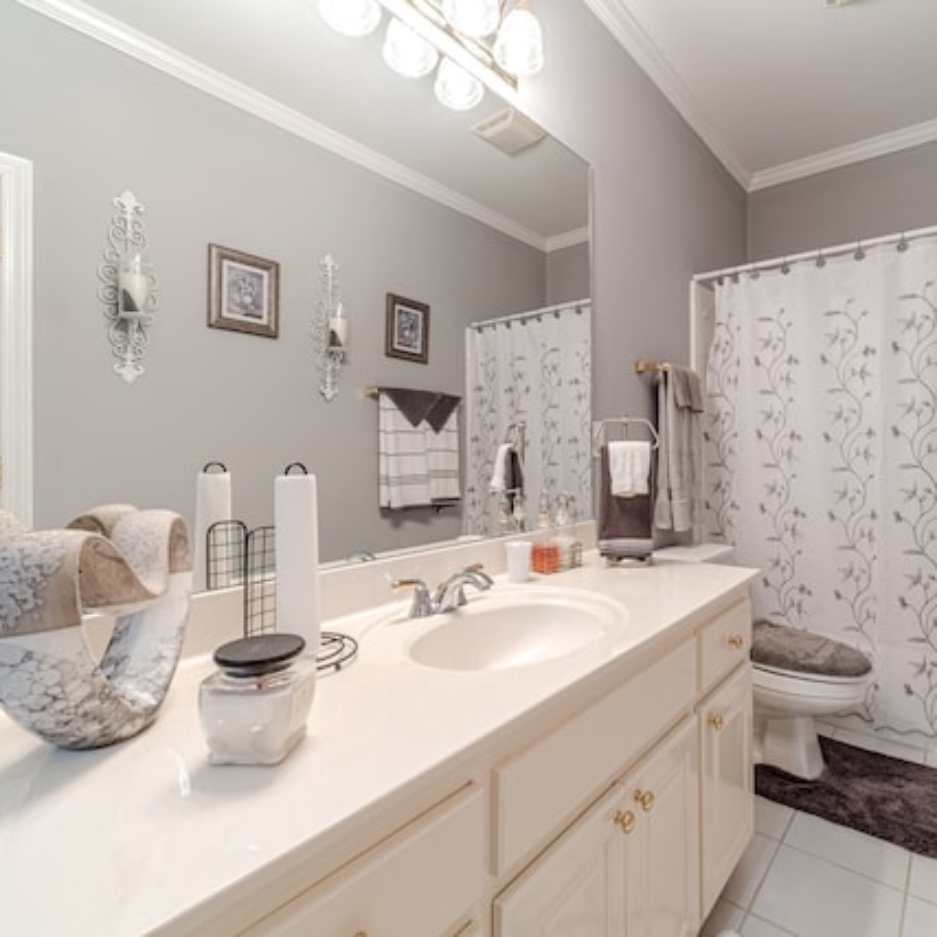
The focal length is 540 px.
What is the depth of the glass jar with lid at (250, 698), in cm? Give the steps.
Opposite edges: (256, 634), (256, 765)
Real size ≈ 12.6 cm
Apparent size = 765 - 634 = 131 px
Distance from the camera = focal length × real size / apparent size = 540 × 12.6 / 131 = 51.9 cm
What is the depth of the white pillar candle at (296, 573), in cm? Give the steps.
Opposite edges: (303, 472), (306, 653)
Real size ≈ 25.3 cm
Apparent size = √((306 - 303)² + (653 - 472)²) = 181 px
Distance from the camera = focal length × real size / apparent size = 540 × 25.3 / 181 = 75.5 cm
